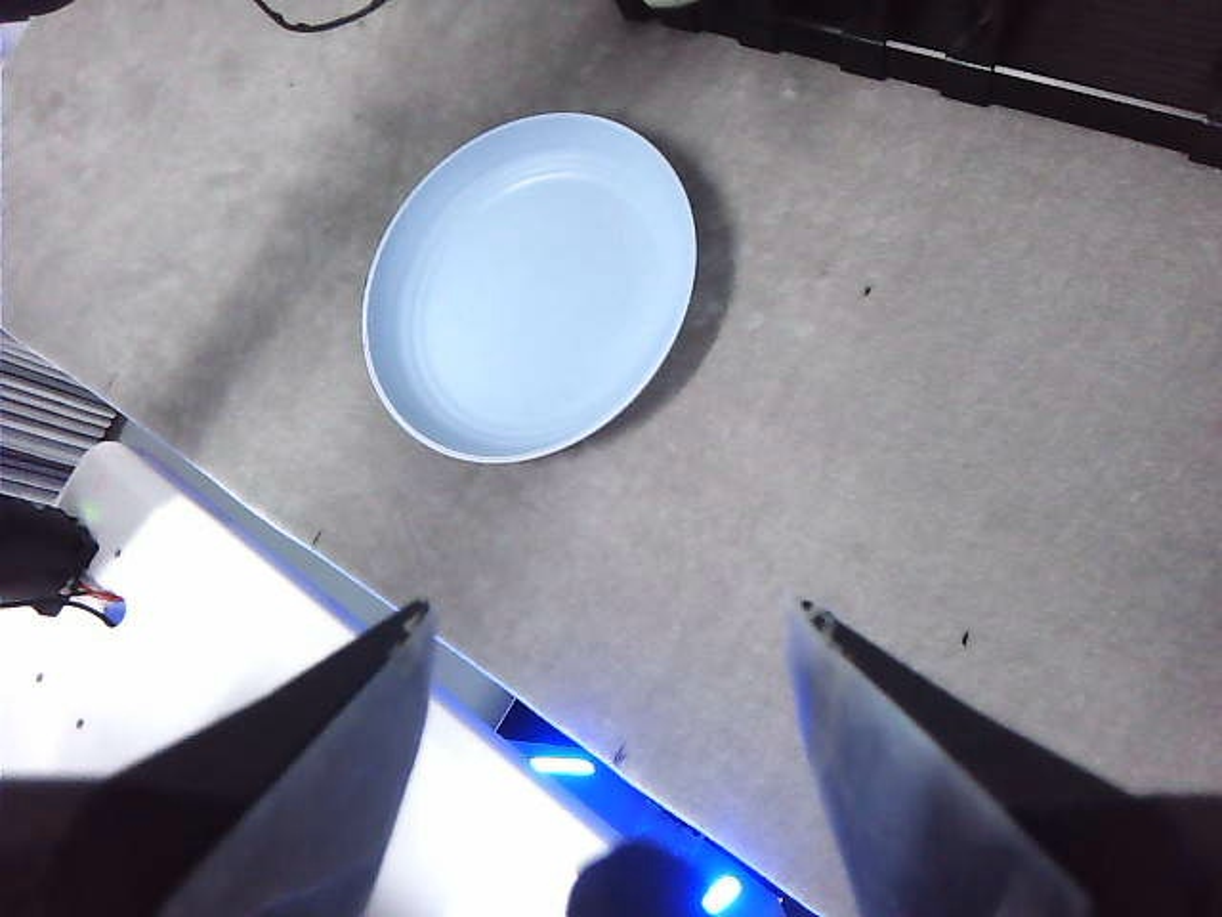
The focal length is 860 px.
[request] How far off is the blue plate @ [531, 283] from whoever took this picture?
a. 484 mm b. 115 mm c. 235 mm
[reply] a. 484 mm
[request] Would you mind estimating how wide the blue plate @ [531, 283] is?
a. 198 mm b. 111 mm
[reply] a. 198 mm
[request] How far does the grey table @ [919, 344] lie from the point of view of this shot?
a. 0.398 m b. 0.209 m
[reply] a. 0.398 m
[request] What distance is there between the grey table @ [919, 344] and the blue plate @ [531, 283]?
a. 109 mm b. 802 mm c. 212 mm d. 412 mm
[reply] c. 212 mm
